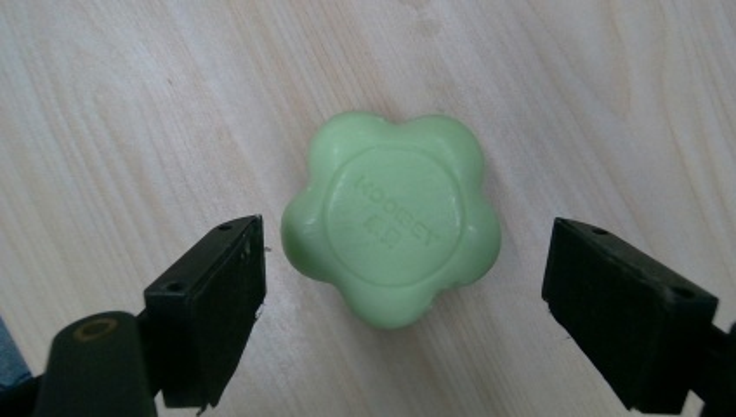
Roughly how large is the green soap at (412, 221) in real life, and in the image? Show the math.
True size ~ 6.1 cm
Opposite edges: (284, 214), (499, 227)
Size in the image = sqrt((499 - 284)**2 + (227 - 214)**2) = 215 px
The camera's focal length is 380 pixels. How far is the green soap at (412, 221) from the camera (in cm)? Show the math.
Depth = focal length * true size / size in the image = 380 * 6.1 / 215 = 10.8 cm
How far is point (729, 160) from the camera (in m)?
0.139
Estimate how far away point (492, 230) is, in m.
0.105
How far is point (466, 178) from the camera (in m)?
0.104
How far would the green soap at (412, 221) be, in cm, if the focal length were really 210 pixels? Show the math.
Depth = focal length * true size / size in the image = 210 * 6.1 / 215 = 6.0 cm
